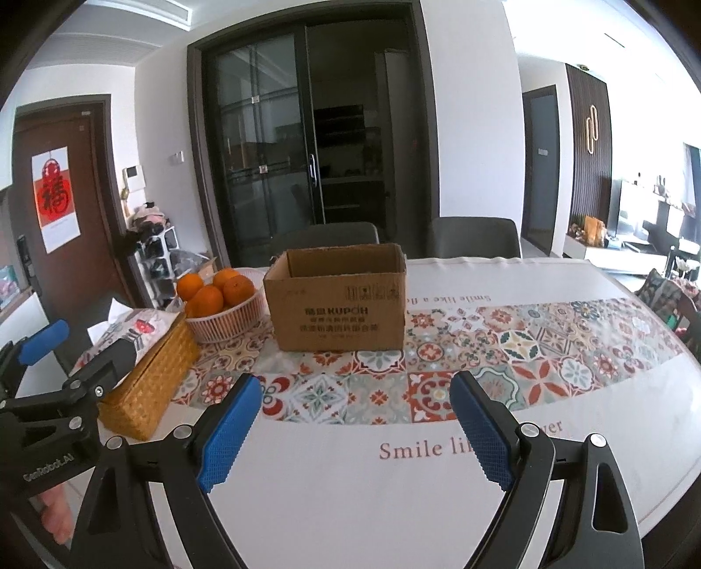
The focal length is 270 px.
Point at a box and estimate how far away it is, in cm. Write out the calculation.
Pixel: (332, 299)
Opposite edges: (267, 300), (404, 296)
Size in pixels = sqrt((404 - 267)^2 + (300 - 296)^2) = 137 px
True size: about 22.6 cm
Distance from the camera = focal length * true size / size in pixels = 270 * 22.6 / 137 = 44.5 cm
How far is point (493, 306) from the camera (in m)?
0.57
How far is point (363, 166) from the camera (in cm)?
170.6
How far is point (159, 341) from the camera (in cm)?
39.4
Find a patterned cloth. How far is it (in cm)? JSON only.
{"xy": [529, 354], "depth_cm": 42.0}
